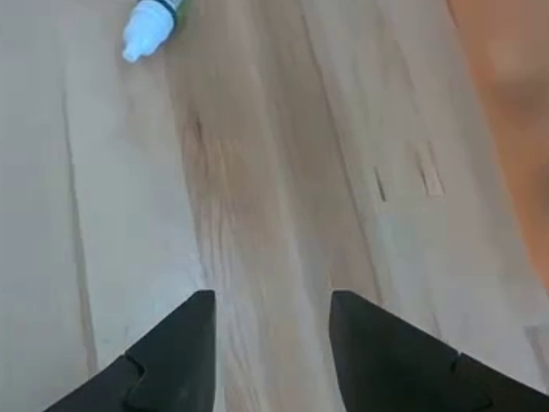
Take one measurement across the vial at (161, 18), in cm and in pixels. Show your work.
Real size ≈ 1.8 cm
Edge pixels: (138, 3), (175, 27)
Size in the image = √((175 − 138)² + (27 − 3)²) = 44 px
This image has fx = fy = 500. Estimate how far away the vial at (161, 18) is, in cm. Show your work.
Depth = focal length × real size / size in the image = 500 × 1.8 / 44 = 20.5 cm
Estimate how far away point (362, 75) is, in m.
0.26
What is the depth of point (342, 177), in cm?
23.3
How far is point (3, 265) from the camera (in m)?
0.18
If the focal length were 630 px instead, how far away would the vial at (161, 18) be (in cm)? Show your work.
Depth = focal length × real size / size in the image = 630 × 1.8 / 44 = 25.8 cm
